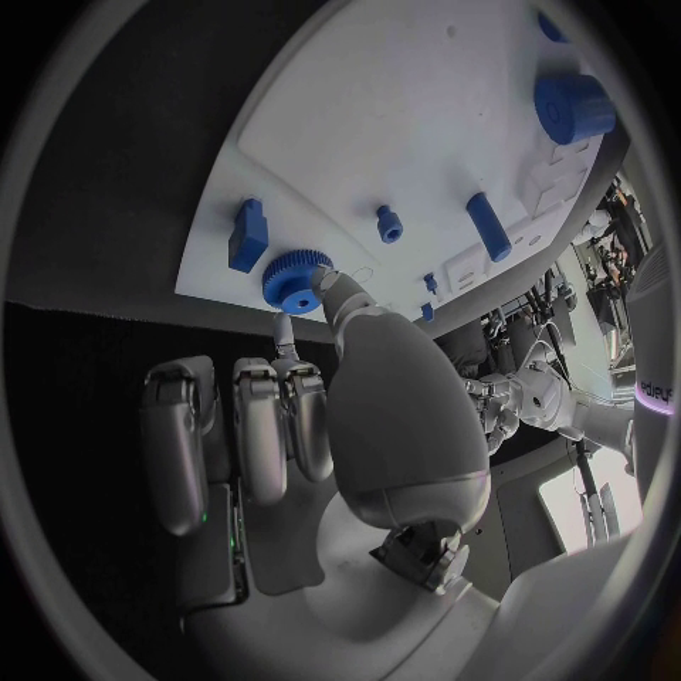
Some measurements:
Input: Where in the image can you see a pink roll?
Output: Can't see any pink roll
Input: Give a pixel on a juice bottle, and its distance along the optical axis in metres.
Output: Not in view
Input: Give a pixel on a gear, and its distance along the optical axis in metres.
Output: (294, 280), 0.129 m
